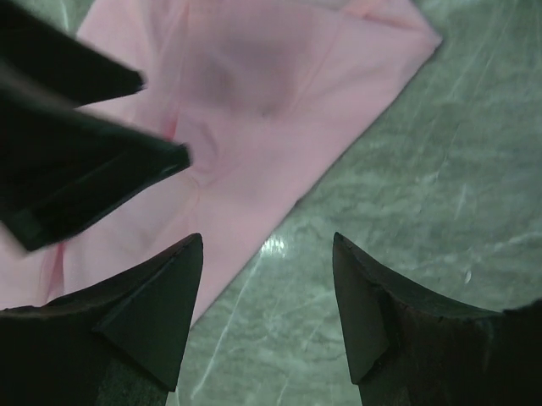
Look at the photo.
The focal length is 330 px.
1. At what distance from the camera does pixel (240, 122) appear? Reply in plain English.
Depth: 28.4 cm.
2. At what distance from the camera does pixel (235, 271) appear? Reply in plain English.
Depth: 31.0 cm.
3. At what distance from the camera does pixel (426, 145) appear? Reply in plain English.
Depth: 25.2 cm.
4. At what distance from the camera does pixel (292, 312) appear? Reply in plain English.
Depth: 30.3 cm.
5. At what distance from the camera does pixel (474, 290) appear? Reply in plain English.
Depth: 26.0 cm.
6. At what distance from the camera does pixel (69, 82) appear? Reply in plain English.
Depth: 20.5 cm.
